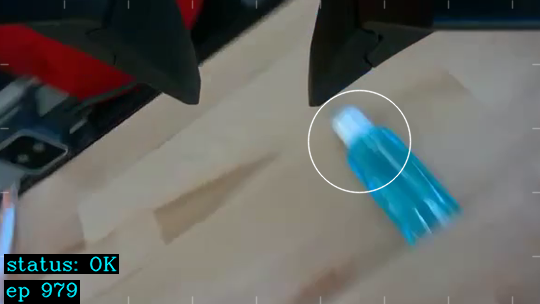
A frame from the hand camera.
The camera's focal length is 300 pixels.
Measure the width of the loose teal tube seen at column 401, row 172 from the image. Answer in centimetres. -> Approx. 3.7 cm.
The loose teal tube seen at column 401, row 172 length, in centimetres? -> Approx. 10.4 cm.
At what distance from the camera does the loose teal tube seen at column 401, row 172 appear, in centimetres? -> Approx. 19.1 cm.
